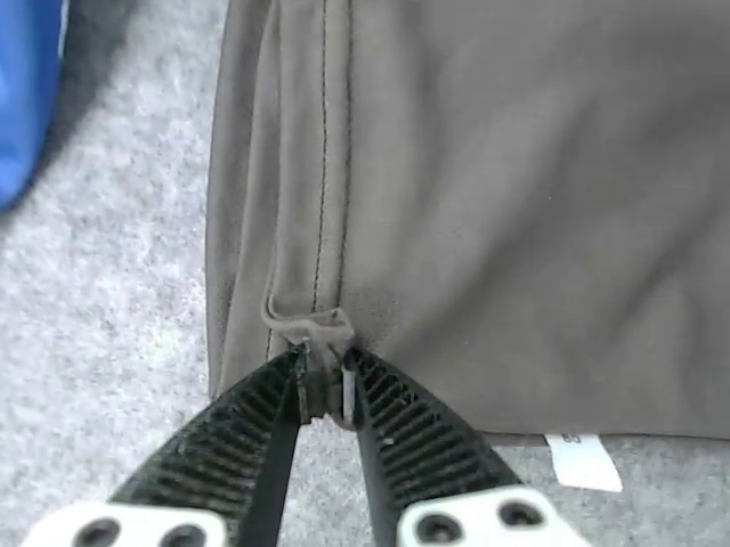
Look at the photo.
the white tag width across ... 20 mm
the white tag camera depth ... 160 mm
